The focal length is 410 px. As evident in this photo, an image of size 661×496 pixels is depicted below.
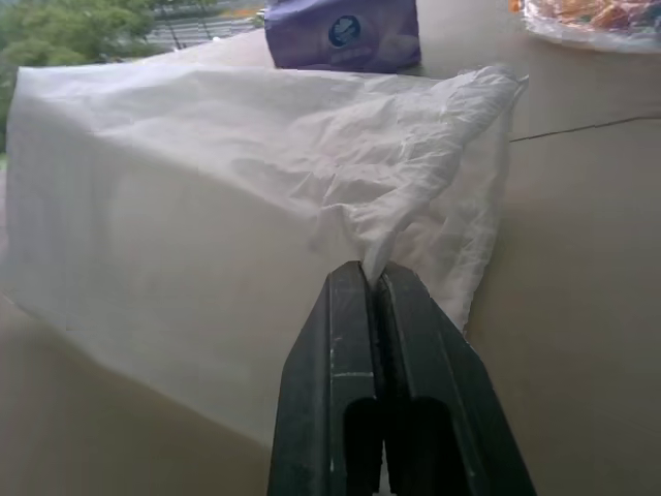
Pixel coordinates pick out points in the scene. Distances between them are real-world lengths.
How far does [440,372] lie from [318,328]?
0.068 feet

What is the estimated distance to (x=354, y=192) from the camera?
119mm

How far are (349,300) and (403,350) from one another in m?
0.014

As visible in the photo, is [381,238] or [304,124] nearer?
[381,238]

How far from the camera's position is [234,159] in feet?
0.495

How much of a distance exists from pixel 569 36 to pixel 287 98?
22.0 centimetres

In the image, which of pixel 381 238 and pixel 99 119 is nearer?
pixel 381 238

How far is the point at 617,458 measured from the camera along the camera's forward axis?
104 mm

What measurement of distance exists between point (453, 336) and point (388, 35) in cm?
28.2

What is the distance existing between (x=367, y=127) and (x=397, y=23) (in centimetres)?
18.7

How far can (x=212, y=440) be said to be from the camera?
0.127 meters

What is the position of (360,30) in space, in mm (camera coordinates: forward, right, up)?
(291, 21, 159)

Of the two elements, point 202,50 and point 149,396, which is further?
point 202,50

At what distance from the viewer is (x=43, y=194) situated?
172 millimetres

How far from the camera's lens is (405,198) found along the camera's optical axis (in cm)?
10.2

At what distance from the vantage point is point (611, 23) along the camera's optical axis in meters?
0.254

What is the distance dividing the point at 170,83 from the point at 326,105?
0.240ft

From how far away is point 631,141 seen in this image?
7.95 inches

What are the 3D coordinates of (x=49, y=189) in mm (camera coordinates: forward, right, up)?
(171, -120, 26)

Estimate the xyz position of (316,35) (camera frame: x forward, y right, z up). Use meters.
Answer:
(0.293, -0.011, 0.157)

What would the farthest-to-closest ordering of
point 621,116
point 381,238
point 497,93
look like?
point 621,116, point 497,93, point 381,238

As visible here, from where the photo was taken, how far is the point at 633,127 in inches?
8.29

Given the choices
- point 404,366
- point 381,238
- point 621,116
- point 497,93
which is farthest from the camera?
point 621,116
